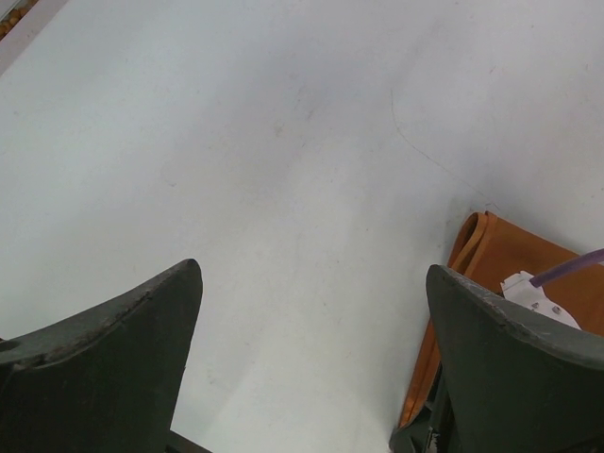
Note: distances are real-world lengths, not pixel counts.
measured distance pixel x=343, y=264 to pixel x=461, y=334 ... 22.8 centimeters
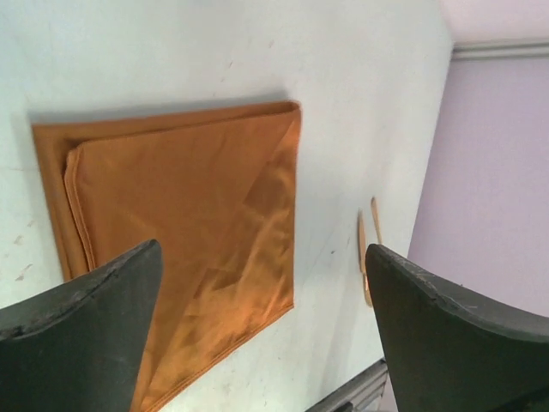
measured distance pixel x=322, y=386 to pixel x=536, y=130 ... 64.0 centimeters
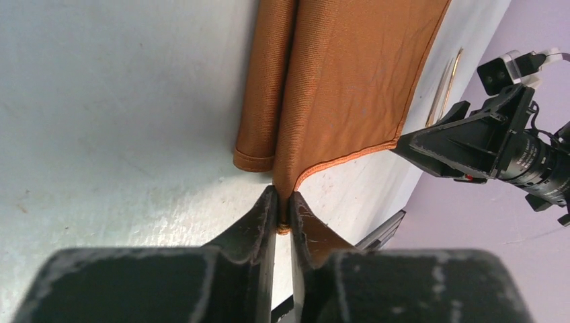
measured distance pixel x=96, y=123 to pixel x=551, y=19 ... 84.8 centimeters
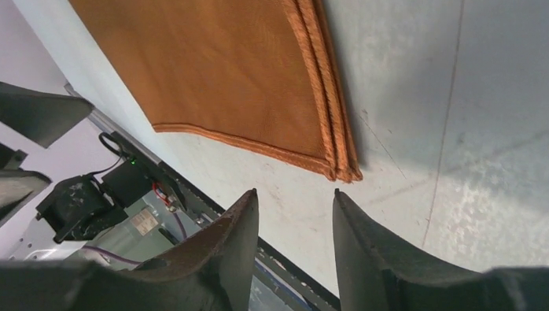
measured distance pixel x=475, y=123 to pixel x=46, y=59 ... 79.0 centimeters
